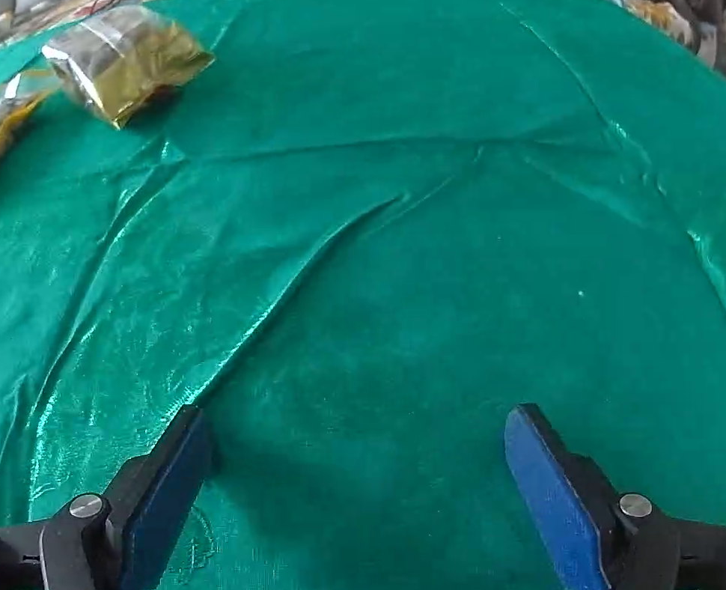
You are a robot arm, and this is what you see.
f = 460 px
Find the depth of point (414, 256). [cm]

16.2

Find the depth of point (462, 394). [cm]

12.9

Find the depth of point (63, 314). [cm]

14.8

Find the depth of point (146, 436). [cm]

12.0

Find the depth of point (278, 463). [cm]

11.7

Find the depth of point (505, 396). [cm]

12.9

